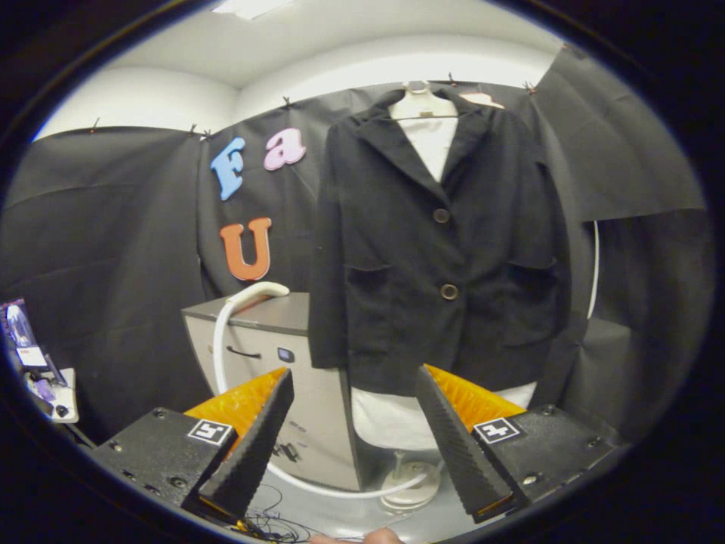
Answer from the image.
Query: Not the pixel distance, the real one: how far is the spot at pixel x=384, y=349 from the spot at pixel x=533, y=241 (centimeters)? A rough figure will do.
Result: About 29 centimeters.
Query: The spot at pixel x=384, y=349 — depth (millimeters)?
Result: Its depth is about 354 millimeters.
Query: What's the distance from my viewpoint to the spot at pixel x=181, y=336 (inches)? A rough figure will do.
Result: Around 38 inches.
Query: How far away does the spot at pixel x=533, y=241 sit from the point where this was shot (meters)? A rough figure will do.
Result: 0.30 meters from the camera.
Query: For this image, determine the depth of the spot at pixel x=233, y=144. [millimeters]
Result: 958 millimeters or so.
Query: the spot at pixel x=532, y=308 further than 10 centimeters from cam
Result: Yes
